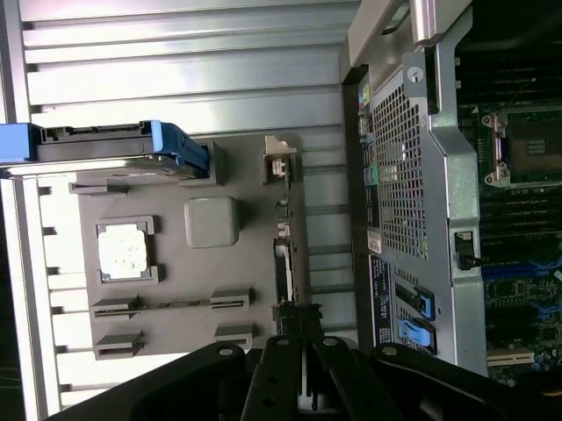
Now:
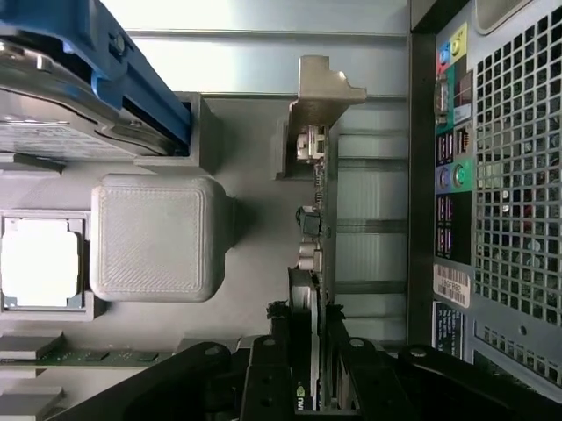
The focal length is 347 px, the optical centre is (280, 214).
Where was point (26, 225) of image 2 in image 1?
[111, 229]
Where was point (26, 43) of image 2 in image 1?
[159, 154]
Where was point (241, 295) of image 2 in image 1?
[248, 261]
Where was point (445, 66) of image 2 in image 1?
[362, 106]
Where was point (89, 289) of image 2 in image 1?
[154, 265]
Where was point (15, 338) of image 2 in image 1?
[110, 300]
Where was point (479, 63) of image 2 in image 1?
[374, 109]
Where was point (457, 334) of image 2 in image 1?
[385, 274]
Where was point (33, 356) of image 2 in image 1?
[126, 307]
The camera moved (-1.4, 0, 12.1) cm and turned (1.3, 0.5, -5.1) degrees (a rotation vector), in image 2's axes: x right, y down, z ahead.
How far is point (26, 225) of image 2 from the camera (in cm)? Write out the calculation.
Same point in image 1: (111, 229)
Lens distortion: small
With the camera's turn undone = (111, 229) rotated by (-1.3, -0.5, 5.1) degrees = (106, 222)
Disparity in x = 106 - 26 = 80 px
Pixels from centre = 106 - 280 = -174 px
Depth = (focal length * move right - pixels from centre * move ahead) / disparity = (347 * (-1.4) - (-174) * 12.1) / 80 = (-485.8 - (-2105.4)) / 80 = 1619.6 / 80 = 20.2 cm
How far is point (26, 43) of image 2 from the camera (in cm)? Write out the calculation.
Same point in image 1: (159, 154)
Lens distortion: small
With the camera's turn undone = (159, 154) rotated by (-1.3, -0.5, 5.1) degrees = (162, 151)
Disparity in x = 162 - 26 = 136 px
Pixels from centre = 162 - 280 = -118 px
Depth = (focal length * move right - pixels from centre * move ahead) / disparity = (347 * (-1.4) - (-118) * 12.1) / 136 = (-485.8 - (-1427.8)) / 136 = 942 / 136 = 6.9 cm
